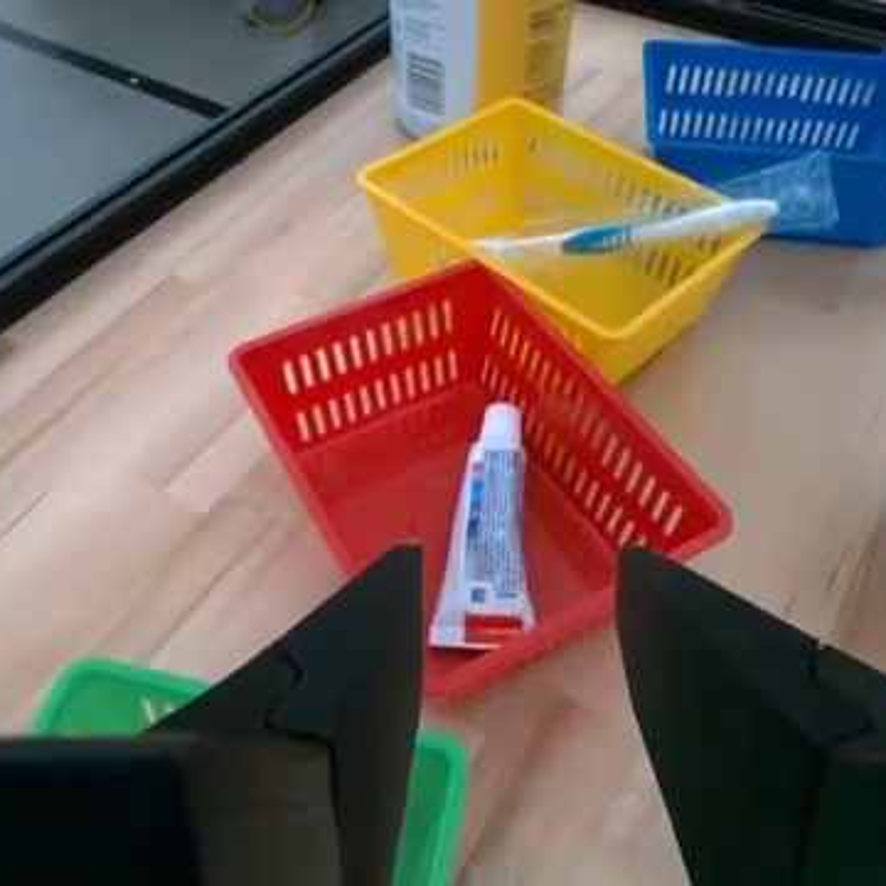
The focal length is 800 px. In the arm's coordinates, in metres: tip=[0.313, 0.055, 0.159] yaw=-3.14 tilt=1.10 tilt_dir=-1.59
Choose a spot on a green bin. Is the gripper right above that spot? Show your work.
Green bin: pixel (114, 714)
Spot straight below the gripper: below the image
Gap right in the image ≈ -0.098 m
Gap up in the image ≈ 0.032 m
Image right, in the arm's axes = (cos(yaw), sin(yaw)) = (cos(-3.14), sin(-3.14)) = (-1.000, -0.002)
Image up, in the arm's axes = (-sin(yaw), cos(yaw)) = (0.002, -1.000)
Move = gap right × image right + gap up × image up = -0.098 × (-1.000, -0.002) + 0.032 × (0.002, -1.000) = (0.098, -0.032) m
New position = tip + move = (0.313, 0.055) + (0.098, -0.032) = (0.411, 0.023) m
Distance to move = √(0.098² + (-0.032)²) = 0.103 m
Lined up (within 0.02 m)? 0.103 ≥ 0.02, so no
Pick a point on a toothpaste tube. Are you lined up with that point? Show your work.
Toothpaste tube: pixel (490, 532)
Spot straight below the gripper: below the image
Gap right in the image ≈ 0.007 m
Gap up in the image ≈ 0.112 m
Image right, in the arm's axes = (cos(yaw), sin(yaw)) = (cos(-3.14), sin(-3.14)) = (-1.000, -0.002)
Image up, in the arm's axes = (-sin(yaw), cos(yaw)) = (0.002, -1.000)
Move = gap right × image right + gap up × image up = 0.007 × (-1.000, -0.002) + 0.112 × (0.002, -1.000) = (-0.007, -0.112) m
New position = tip + move = (0.313, 0.055) + (-0.007, -0.112) = (0.306, -0.057) m
Distance to move = √((-0.007)² + (-0.112)²) = 0.112 m
Lined up (within 0.02 m)? 0.112 ≥ 0.02, so no
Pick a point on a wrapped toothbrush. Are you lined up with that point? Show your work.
Wrapped toothbrush: pixel (628, 235)
Spot straight below the gripper: below the image
Gap right in the image ≈ 0.070 m
Gap up in the image ≈ 0.249 m
Image right, in the arm's axes = (cos(yaw), sin(yaw)) = (cos(-3.14), sin(-3.14)) = (-1.000, -0.002)
Image up, in the arm's axes = (-sin(yaw), cos(yaw)) = (0.002, -1.000)
Move = gap right × image right + gap up × image up = 0.070 × (-1.000, -0.002) + 0.249 × (0.002, -1.000) = (-0.070, -0.249) m
New position = tip + move = (0.313, 0.055) + (-0.070, -0.249) = (0.243, -0.194) m
Distance to move = √((-0.070)² + (-0.249)²) = 0.259 m
Lined up (within 0.02 m)? 0.259 ≥ 0.02, so no
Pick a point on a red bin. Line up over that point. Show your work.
Red bin: pixel (471, 456)
Spot straight below the gripper: below the image
Gap right in the image ≈ 0.001 m
Gap up in the image ≈ 0.145 m
Image right, in the arm's axes = (cos(yaw), sin(yaw)) = (cos(-3.14), sin(-3.14)) = (-1.000, -0.002)
Image up, in the arm's axes = (-sin(yaw), cos(yaw)) = (0.002, -1.000)
Move = gap right × image right + gap up × image up = 0.001 × (-1.000, -0.002) + 0.145 × (0.002, -1.000) = (-0.001, -0.145) m
New position = tip + move = (0.313, 0.055) + (-0.001, -0.145) = (0.312, -0.090) m
Distance to move = √((-0.001)² + (-0.145)²) = 0.145 m
Lined up before moving (within 0.02 m)? 0.145 ≥ 0.02, so no
